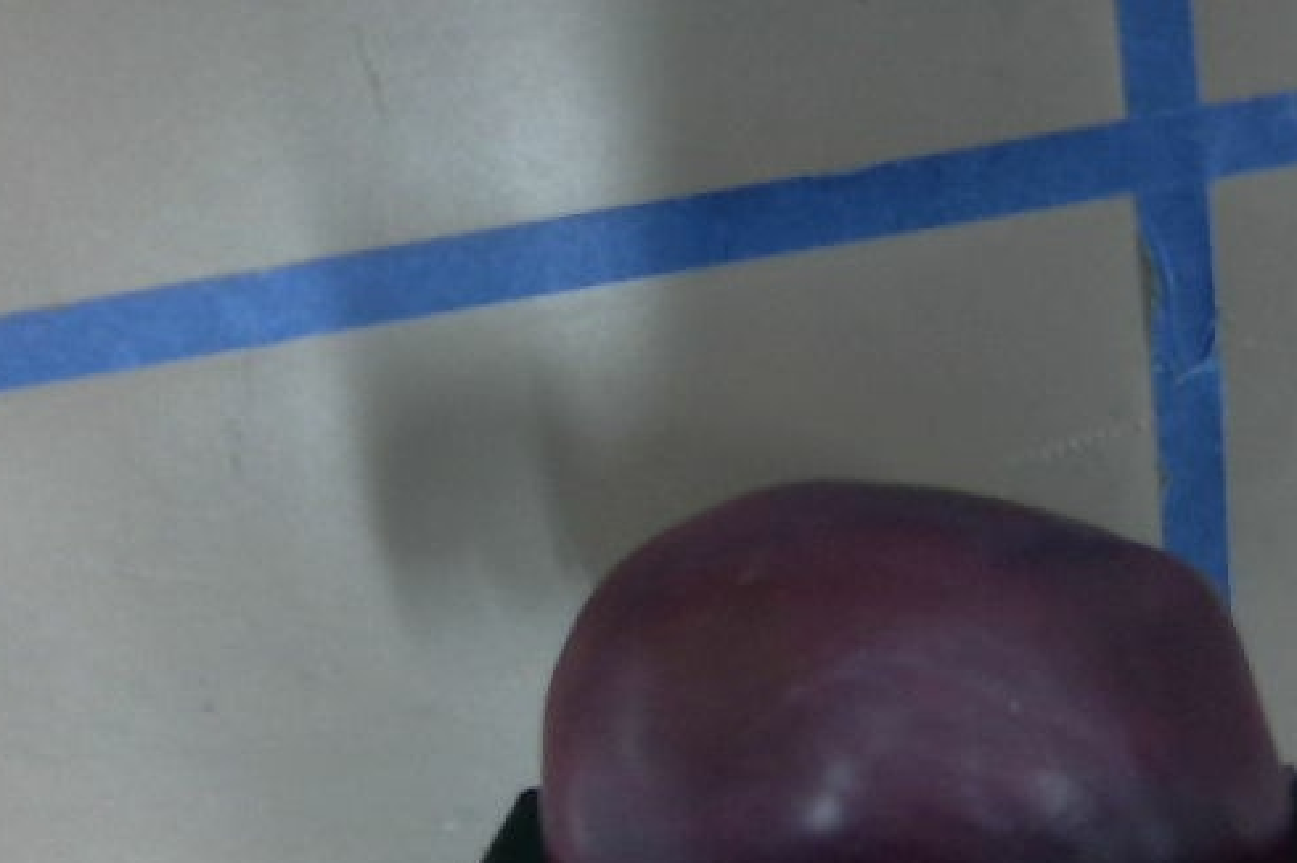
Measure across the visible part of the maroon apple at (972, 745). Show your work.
Real span ≈ 8.6 cm
Opposite edges: (546, 745), (1271, 745)
Span in pixels = 1271 - 546 = 725 px
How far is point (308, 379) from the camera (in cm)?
16.3
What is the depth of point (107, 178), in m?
0.153
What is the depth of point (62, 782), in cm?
17.8
